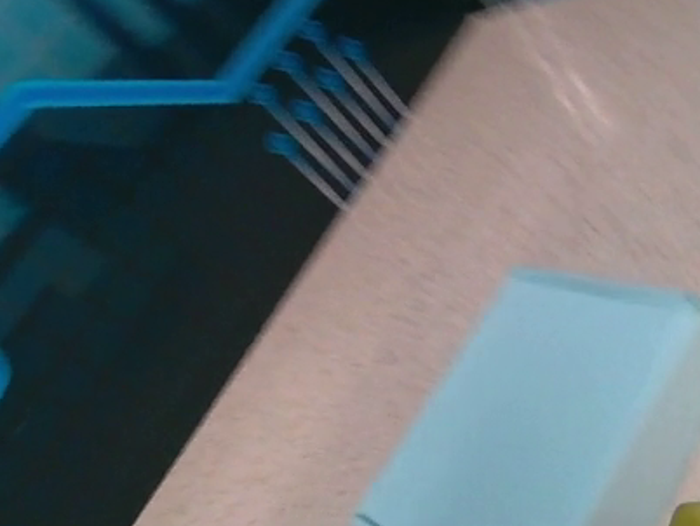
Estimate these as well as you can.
Checking: how far is the point at (491, 134) from my camera right now? No need to be exact. Use a full sentence.
=> In camera coordinates, the point at (491, 134) has a depth of 21 in.
Checking: how far is the point at (42, 438) from my camera right now? No need to be exact. Use a full sentence.
=> In camera coordinates, the point at (42, 438) has a depth of 18 in.
Checking: how far is the point at (671, 307) from my camera right now? No need to be exact. Use a full sentence.
=> In camera coordinates, the point at (671, 307) has a depth of 11 in.
Checking: how far is the point at (316, 150) from my camera right now? No need to be exact. Use a full sentence.
=> In camera coordinates, the point at (316, 150) has a depth of 23 in.
Checking: how far is the point at (155, 182) from my camera right now? No need to be exact. Use a full sentence.
=> In camera coordinates, the point at (155, 182) has a depth of 20 in.
Checking: how far is the point at (131, 47) from my camera right now? No need to be exact. Use a full sentence.
=> In camera coordinates, the point at (131, 47) has a depth of 19 in.
